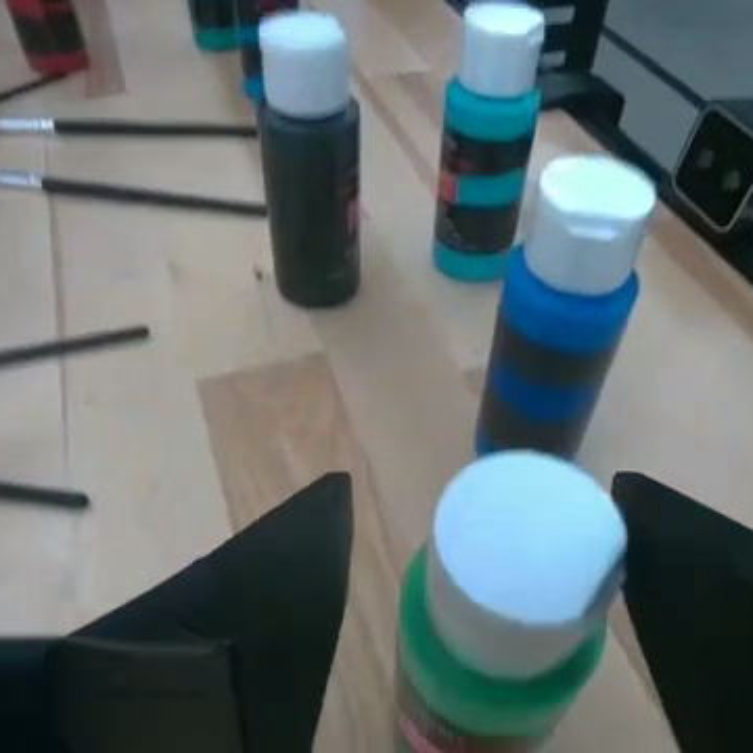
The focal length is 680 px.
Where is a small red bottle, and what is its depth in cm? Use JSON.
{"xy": [57, 42], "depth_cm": 37.1}
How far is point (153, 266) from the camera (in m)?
0.277
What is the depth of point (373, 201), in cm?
31.7
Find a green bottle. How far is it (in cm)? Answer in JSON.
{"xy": [513, 578], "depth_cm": 8.8}
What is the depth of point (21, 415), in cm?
22.3
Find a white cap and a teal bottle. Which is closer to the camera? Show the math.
White cap: pixel (532, 530), depth ≈ 9.3 cm
Teal bottle: pixel (494, 97), depth ≈ 22.7 cm
Compare the depths: 9.3 < 22.7
Answer: white cap
